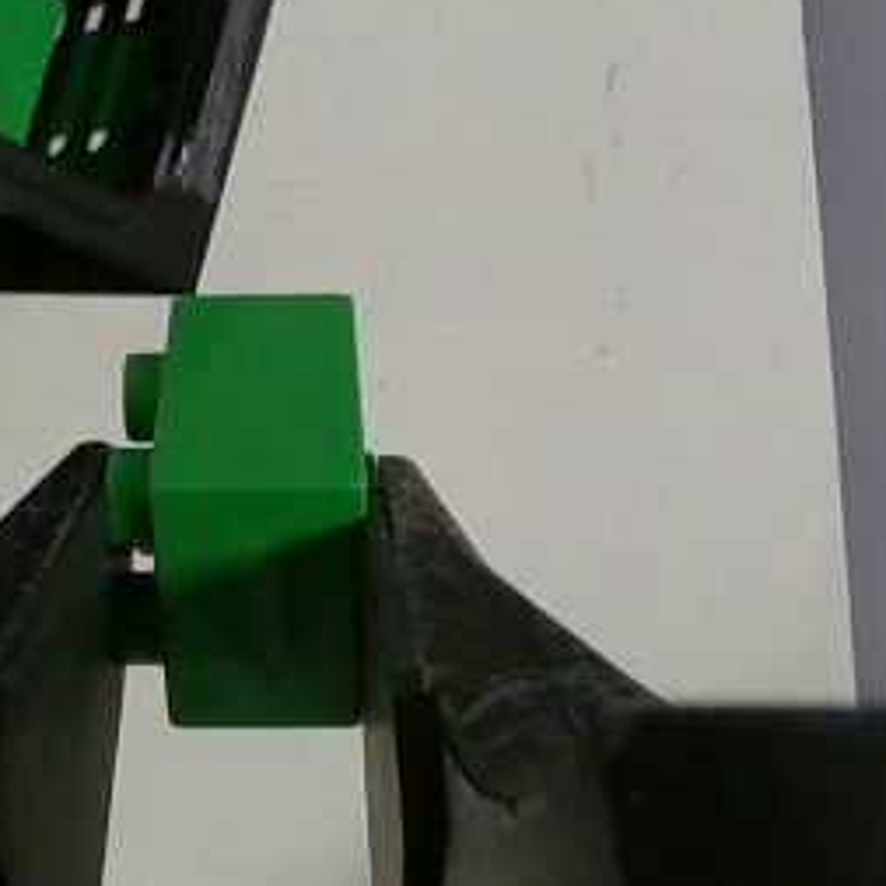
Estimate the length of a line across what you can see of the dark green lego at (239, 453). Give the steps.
Physical size ≈ 4.4 cm
Opposite edges: (239, 299), (239, 726)
Size in pixels = 726 - 299 = 427 px
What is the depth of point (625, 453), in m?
0.559
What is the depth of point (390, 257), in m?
0.462
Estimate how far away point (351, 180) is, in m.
0.449
